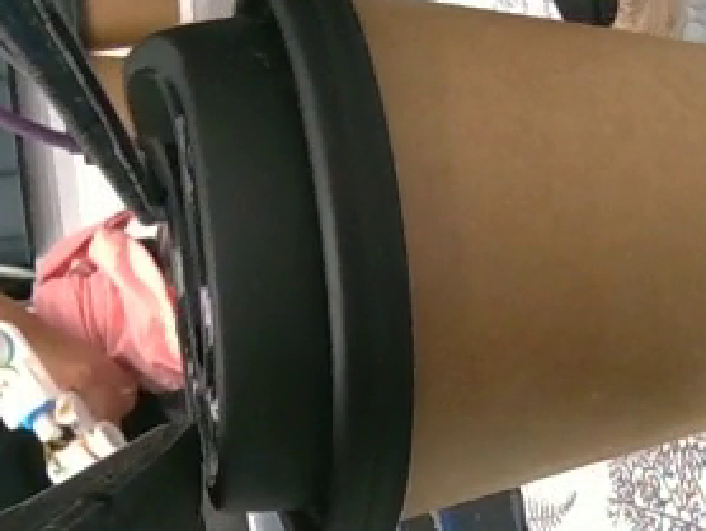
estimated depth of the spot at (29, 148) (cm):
233
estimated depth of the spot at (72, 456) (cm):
108
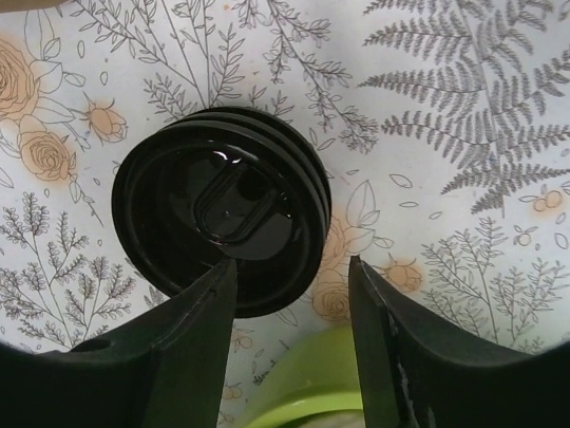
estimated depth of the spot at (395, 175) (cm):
20
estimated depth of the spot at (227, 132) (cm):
15
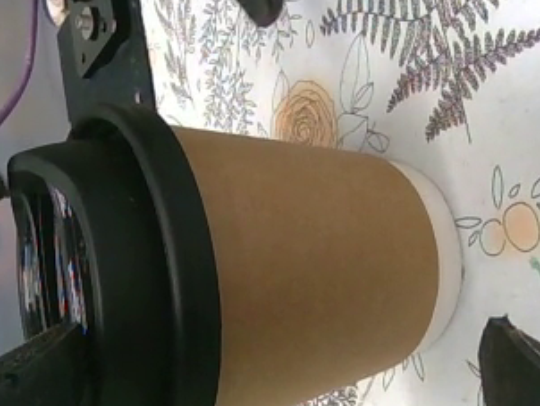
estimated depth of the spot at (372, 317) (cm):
17
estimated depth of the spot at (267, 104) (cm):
28
